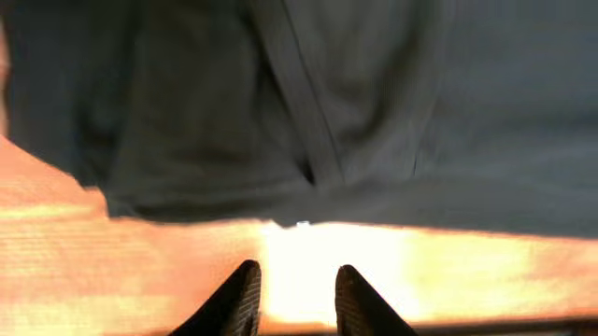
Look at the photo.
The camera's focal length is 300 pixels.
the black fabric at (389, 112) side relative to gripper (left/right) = right
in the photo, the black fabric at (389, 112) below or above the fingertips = above
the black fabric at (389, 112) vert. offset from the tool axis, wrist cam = 2 centimetres up
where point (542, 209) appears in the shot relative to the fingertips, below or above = above
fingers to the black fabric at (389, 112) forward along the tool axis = 12 centimetres
